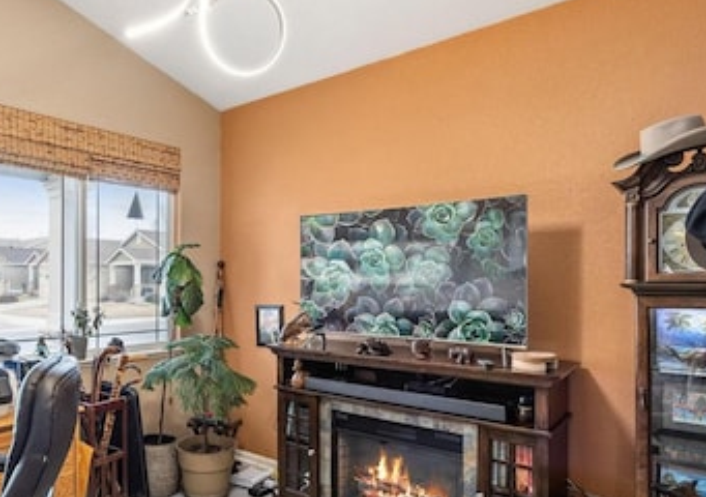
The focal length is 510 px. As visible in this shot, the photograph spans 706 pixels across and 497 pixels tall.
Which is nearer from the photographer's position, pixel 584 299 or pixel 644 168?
pixel 644 168

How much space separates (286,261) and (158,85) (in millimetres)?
1557

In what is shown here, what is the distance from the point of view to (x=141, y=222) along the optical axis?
3.49 m

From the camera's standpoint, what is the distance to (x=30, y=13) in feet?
9.21

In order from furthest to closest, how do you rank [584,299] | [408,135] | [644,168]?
[408,135] → [584,299] → [644,168]

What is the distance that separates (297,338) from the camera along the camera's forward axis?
125 inches

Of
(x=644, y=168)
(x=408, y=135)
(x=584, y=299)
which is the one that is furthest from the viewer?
(x=408, y=135)

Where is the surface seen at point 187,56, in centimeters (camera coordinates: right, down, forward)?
(-116, -127, 342)

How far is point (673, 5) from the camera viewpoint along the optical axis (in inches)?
108

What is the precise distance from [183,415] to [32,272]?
1.48m

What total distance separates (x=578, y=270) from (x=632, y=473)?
97 centimetres

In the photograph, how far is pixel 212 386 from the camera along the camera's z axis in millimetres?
2936

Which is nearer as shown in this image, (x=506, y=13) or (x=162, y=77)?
(x=506, y=13)

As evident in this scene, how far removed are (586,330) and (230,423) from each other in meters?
2.23

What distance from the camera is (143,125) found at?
3.41 m

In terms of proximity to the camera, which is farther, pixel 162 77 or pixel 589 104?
pixel 162 77

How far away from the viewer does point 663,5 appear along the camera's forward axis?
2754 mm

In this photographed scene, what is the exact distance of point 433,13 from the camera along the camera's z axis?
3001 millimetres

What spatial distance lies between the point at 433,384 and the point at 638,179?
1.22 meters

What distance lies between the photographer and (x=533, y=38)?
299 centimetres

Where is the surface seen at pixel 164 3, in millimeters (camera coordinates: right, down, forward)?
(-1122, -1399, 2942)

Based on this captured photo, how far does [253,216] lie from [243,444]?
173 cm

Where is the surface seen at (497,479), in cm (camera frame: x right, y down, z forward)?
(64, 109, 247)
